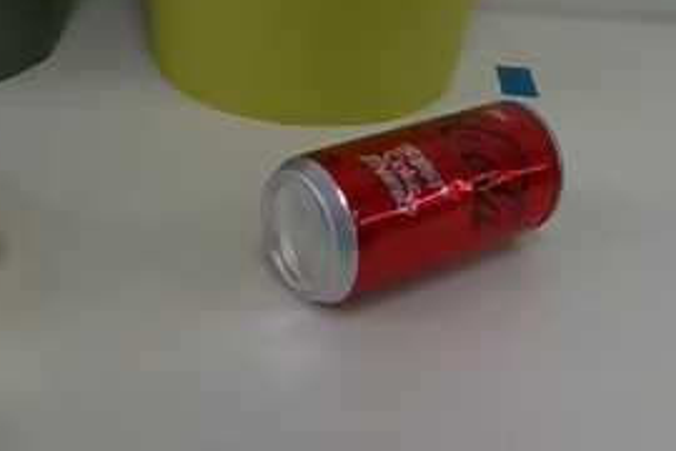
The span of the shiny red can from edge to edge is 5.1 centimetres.
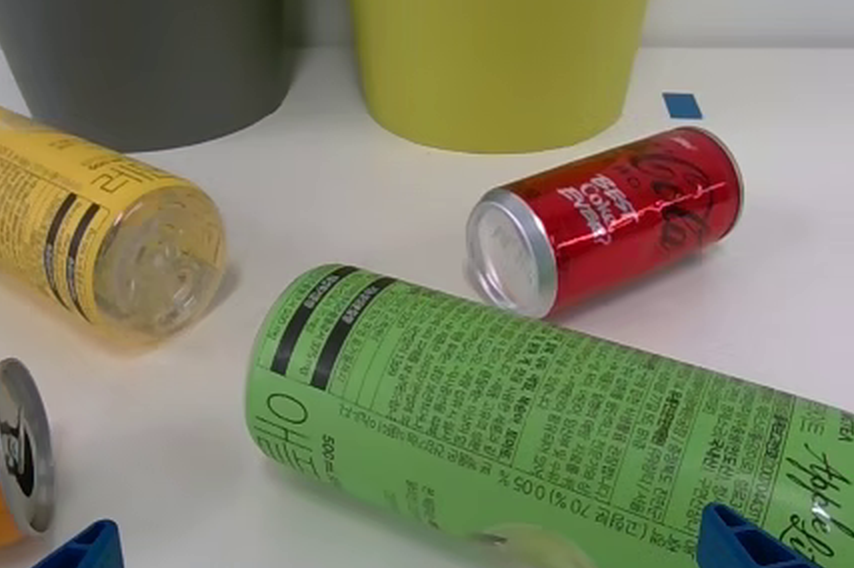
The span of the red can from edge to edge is 5.1 centimetres.
